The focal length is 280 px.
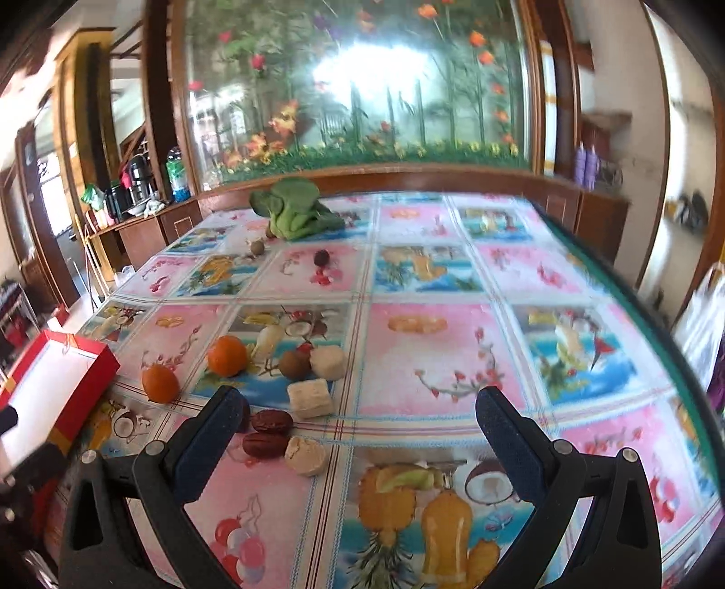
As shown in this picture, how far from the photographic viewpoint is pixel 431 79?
2.998 feet

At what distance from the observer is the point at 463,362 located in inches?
7.96

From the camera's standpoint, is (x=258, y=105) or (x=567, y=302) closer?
(x=567, y=302)

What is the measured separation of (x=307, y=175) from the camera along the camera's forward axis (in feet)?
3.626

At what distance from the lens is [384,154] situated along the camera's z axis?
1117 millimetres

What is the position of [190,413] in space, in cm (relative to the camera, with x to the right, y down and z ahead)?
(-13.0, 8.3, 17.6)

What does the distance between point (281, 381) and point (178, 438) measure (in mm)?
139

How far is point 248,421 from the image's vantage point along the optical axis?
17.1 centimetres

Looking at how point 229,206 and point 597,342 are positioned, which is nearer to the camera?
point 597,342

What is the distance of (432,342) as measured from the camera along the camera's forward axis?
22.3 cm

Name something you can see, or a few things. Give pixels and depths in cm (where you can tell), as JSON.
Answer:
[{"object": "box", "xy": [50, 399]}, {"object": "oranges", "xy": [160, 383], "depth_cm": 17.0}, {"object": "dates", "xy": [271, 422], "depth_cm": 15.7}]

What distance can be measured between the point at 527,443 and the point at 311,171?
4.216 feet

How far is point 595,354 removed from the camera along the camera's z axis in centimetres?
18.3

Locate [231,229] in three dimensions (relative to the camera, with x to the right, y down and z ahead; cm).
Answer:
(-26.1, -15.8, 51.5)

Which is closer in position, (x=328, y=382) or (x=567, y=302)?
(x=328, y=382)

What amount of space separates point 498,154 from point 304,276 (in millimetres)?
1216

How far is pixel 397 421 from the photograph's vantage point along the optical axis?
0.549 ft

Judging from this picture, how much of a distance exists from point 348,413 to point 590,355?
0.215 meters
